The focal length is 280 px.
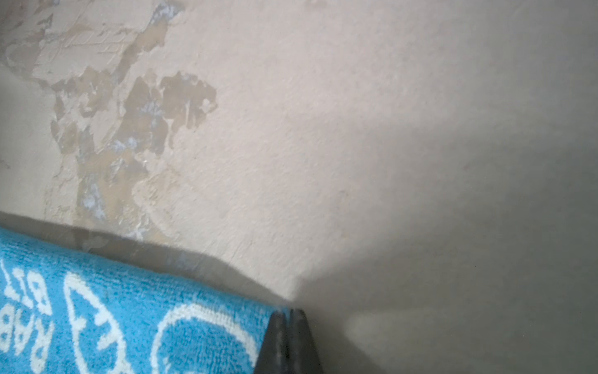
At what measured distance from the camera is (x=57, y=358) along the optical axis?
13.7cm

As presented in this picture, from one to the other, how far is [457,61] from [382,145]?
3.4 cm

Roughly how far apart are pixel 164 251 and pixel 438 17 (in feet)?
0.459

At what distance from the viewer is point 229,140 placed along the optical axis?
0.392 ft

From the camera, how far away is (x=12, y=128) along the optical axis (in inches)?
7.27

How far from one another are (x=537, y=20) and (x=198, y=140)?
127 mm

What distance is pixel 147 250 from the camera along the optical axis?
130mm

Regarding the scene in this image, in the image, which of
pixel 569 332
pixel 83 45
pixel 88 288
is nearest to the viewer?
pixel 569 332

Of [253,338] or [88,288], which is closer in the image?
[253,338]

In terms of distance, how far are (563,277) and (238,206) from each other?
0.338 ft

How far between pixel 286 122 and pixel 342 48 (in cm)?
3.4

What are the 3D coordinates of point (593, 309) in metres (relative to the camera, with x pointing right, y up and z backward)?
(0.075, -0.029, -0.076)

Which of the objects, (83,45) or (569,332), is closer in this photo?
(569,332)

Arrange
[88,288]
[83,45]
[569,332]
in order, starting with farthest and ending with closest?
[83,45]
[88,288]
[569,332]

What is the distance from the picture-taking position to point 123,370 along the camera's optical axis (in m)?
0.120

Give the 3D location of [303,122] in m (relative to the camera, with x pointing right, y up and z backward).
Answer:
(0.002, 0.024, -0.108)

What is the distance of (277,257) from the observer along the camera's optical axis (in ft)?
0.350

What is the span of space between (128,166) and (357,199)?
11.7 centimetres

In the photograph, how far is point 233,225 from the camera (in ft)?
0.377

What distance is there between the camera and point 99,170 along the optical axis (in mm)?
148

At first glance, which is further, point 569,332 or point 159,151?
point 159,151

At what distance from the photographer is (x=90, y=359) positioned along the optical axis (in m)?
0.128

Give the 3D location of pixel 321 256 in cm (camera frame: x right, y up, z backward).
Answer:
(0.8, -2.3, -10.1)
